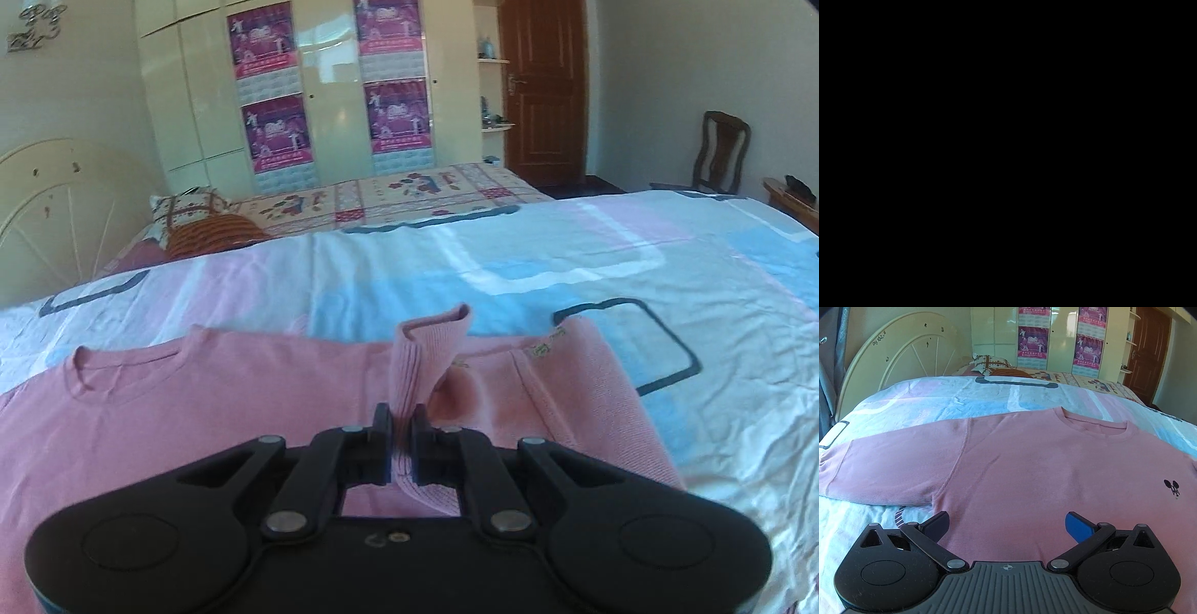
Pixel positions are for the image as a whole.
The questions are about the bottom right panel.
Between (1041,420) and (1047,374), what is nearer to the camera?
(1041,420)

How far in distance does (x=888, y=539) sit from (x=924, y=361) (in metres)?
1.312

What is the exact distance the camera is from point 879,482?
21.1 centimetres

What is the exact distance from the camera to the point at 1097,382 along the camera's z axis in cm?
150.5

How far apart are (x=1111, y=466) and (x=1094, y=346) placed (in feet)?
7.866

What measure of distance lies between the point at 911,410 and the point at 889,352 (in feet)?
2.295

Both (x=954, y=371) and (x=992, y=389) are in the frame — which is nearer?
(x=992, y=389)

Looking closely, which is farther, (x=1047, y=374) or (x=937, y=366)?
(x=1047, y=374)

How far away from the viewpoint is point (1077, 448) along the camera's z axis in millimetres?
272

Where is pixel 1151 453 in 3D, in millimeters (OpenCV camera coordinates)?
(291, -35, 273)

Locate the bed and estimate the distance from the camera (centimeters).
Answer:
(937, 401), 38.0 centimeters

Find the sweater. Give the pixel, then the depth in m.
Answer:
(1032, 461), 0.249 m

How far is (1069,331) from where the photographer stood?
1624mm

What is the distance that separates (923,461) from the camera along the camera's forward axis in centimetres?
24.2

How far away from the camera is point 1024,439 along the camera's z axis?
0.924ft

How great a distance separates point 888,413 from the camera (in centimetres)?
34.5

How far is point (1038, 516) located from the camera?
189 millimetres

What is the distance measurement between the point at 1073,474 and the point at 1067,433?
10.1cm

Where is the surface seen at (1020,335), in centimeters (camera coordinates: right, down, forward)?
(15.0, -171.9, 175.4)
